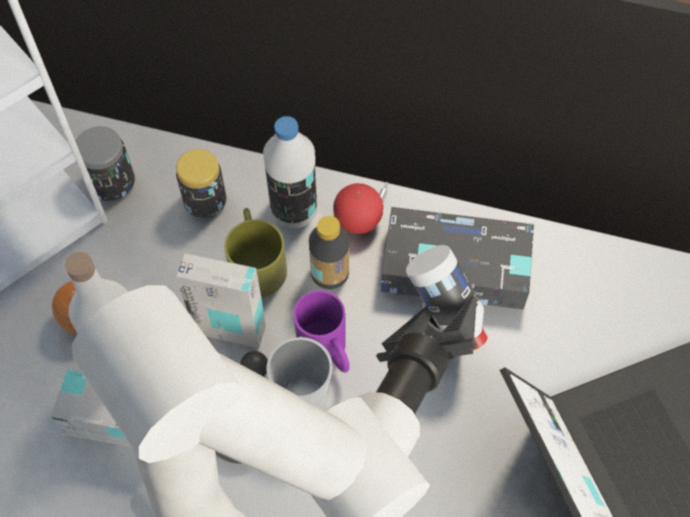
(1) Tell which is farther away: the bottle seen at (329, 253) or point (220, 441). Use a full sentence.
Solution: Of the bottle seen at (329, 253) and point (220, 441), the one sitting further away is the bottle seen at (329, 253).
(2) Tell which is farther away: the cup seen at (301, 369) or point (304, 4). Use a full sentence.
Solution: Of the cup seen at (301, 369) and point (304, 4), the one sitting further away is point (304, 4).
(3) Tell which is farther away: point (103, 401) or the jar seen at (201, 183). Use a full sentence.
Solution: Of point (103, 401) and the jar seen at (201, 183), the one sitting further away is the jar seen at (201, 183).
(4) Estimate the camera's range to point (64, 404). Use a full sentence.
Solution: The distance between the lens and point (64, 404) is 4.3 ft.
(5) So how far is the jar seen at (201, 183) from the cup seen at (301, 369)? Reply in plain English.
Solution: Straight-line distance, the jar seen at (201, 183) to the cup seen at (301, 369): 1.0 ft.
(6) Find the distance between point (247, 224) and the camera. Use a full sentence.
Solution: The distance between the lens and point (247, 224) is 4.7 ft.
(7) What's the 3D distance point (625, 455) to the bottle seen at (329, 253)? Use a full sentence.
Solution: The distance separating point (625, 455) and the bottle seen at (329, 253) is roughly 1.5 ft.
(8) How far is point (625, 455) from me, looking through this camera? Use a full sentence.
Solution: The camera depth at point (625, 455) is 4.4 ft.
